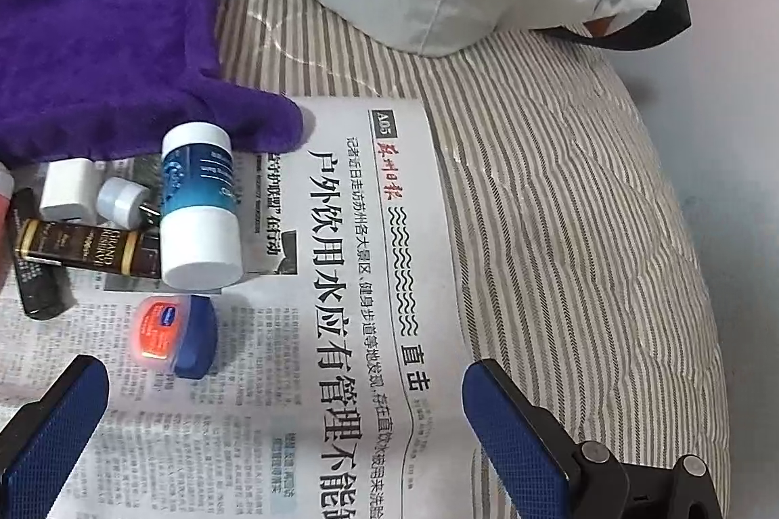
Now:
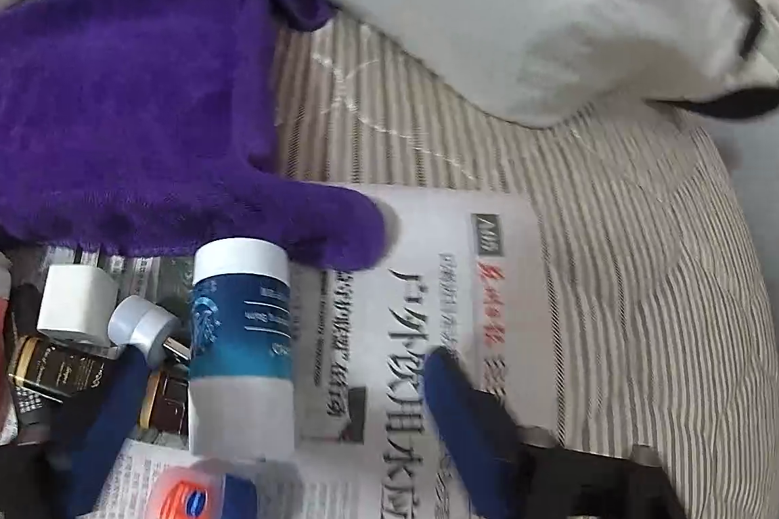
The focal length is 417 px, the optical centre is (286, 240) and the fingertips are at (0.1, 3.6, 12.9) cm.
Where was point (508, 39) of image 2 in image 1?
out of view
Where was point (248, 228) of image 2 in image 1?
[202, 122]
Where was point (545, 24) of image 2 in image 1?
out of view
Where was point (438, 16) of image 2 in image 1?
out of view
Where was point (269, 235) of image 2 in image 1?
[217, 122]
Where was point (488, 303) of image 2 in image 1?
[387, 170]
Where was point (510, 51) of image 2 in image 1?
out of view
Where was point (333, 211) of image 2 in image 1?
[264, 105]
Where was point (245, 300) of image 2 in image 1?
[201, 159]
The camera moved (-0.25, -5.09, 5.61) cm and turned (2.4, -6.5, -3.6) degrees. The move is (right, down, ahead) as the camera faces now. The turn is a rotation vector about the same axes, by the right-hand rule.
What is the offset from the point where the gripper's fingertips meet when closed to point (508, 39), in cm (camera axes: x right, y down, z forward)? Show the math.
In image 1: out of view, so can't triangulate
Depth ≈ 16.9 cm
Right of the camera ≈ 11.1 cm
Down from the camera ≈ -10.0 cm
From the fingertips = (right, down, depth) − fingertips = (11.1, -10.0, 16.9) − (0.1, 3.6, 12.9) = (11.0, -13.6, 4.0) cm
Between the fingers? no
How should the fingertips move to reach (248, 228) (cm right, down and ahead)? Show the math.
In image 1: (202, 122)
Lens distortion: too large to triangulate
Depth ≈ 16.1 cm
Right of the camera = (x − centre x) × depth / focal length = (248 − 286) × 16.1 / 417 = -1.5 cm
Down from the camera = (y − centre y) × depth / focal length = (228 − 240) × 16.1 / 417 = -0.5 cm
From the fingertips = (right, down, depth) − fingertips = (-1.5, -0.5, 16.1) − (0.1, 3.6, 12.9) = (-1.6, -4.1, 3.2) cm
Between the fingers? no
